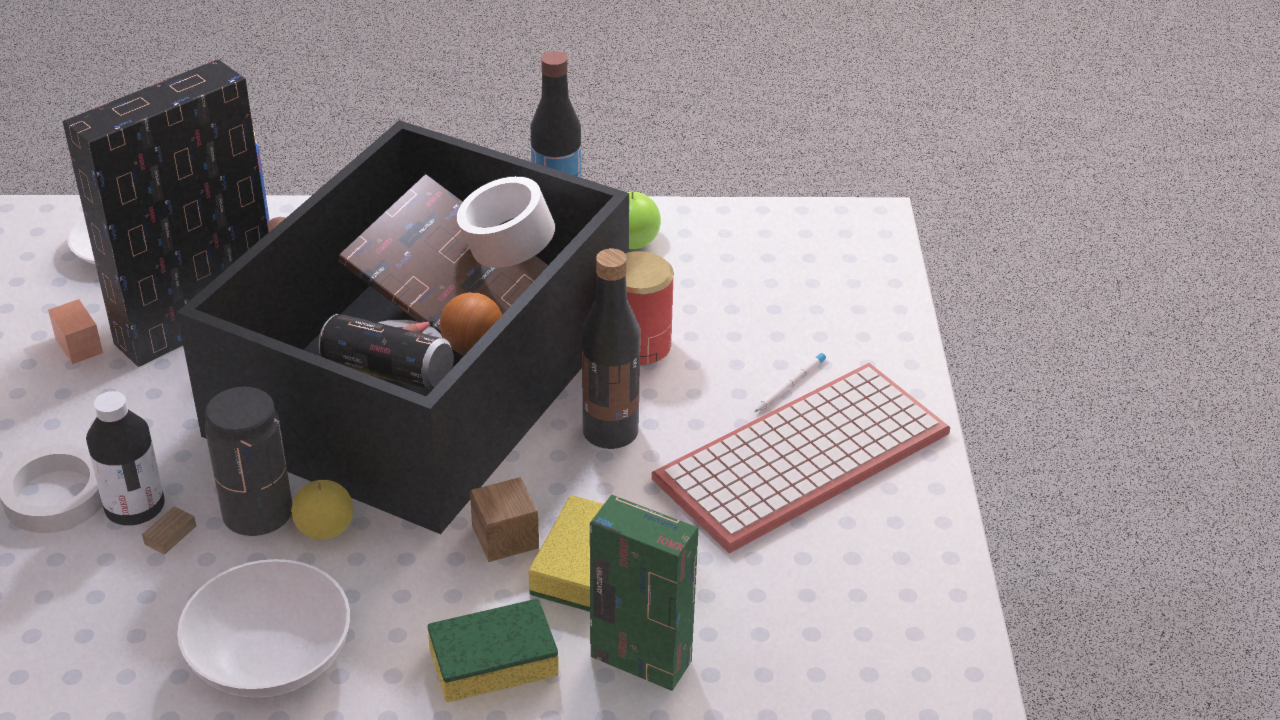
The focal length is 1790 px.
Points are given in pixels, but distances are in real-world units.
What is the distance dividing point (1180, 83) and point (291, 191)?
188.4cm

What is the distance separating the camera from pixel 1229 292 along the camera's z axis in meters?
3.272

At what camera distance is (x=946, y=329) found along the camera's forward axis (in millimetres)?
3179

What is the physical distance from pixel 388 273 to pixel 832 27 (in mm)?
2259

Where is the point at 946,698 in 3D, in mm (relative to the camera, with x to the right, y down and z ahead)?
(282, 311, 1643)

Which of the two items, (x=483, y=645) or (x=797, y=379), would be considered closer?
(x=483, y=645)

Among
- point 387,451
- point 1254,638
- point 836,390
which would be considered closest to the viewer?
point 387,451

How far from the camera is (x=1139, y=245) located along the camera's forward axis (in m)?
3.377

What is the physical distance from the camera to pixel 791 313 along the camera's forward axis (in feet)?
6.781

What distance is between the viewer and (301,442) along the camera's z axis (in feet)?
5.948

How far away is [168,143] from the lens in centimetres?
185.3

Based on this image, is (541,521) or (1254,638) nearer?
(541,521)

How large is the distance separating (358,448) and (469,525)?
13.6 centimetres

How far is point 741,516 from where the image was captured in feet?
5.882

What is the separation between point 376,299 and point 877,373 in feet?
1.911

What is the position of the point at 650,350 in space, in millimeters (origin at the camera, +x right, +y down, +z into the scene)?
(12, -11, 1976)

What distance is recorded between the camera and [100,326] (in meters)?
2.031

